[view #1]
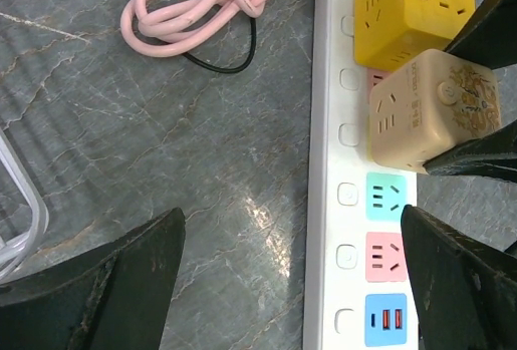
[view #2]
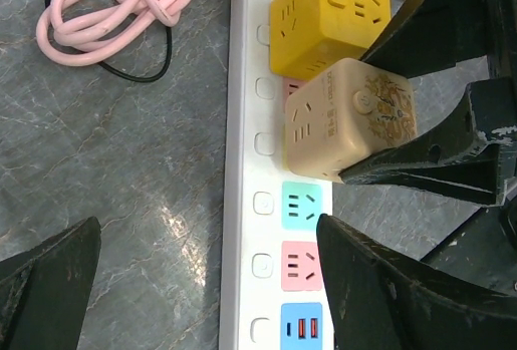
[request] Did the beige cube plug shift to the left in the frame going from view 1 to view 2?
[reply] Yes
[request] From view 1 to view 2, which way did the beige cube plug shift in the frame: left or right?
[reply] Left
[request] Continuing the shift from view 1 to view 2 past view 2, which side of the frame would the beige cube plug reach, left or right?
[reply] Left
